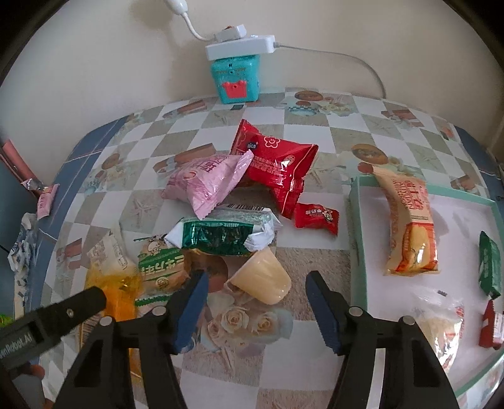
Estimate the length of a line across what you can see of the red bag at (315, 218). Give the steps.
Real size ≈ 2.2 cm
Opposite edges: (314, 228), (319, 204)
Size in pixels = √((319 - 314)² + (228 - 204)²) = 25 px
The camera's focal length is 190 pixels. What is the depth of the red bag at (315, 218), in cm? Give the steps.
Depth = focal length × real size / size in pixels = 190 × 2.2 / 25 = 16.7 cm
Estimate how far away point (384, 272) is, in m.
0.13
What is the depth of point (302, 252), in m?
0.16
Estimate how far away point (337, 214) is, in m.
0.17
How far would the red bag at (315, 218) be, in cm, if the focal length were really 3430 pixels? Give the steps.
Depth = focal length × real size / size in pixels = 3430 × 2.2 / 25 = 301.8 cm
